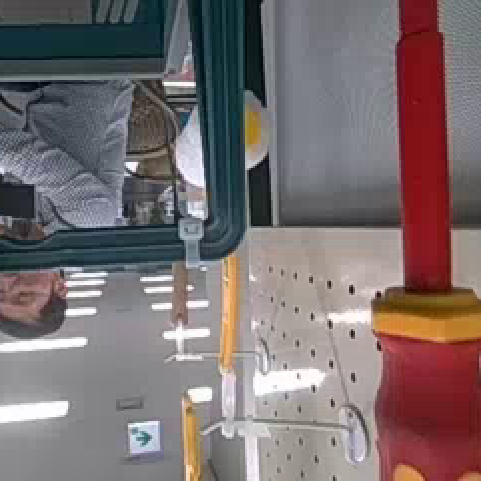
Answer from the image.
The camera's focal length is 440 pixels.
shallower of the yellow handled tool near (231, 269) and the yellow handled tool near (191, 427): the yellow handled tool near (231, 269)
